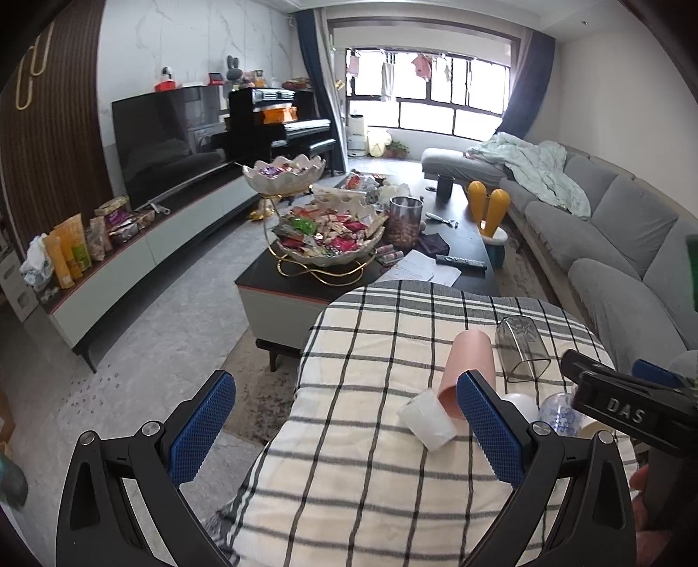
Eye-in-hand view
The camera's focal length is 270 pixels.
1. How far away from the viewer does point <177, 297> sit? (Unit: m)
1.243
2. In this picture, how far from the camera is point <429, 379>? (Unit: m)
0.348
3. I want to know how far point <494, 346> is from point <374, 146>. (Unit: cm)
447.1
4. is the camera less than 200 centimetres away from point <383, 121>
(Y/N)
N.
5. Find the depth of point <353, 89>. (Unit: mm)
3430
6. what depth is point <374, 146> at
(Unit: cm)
401.5
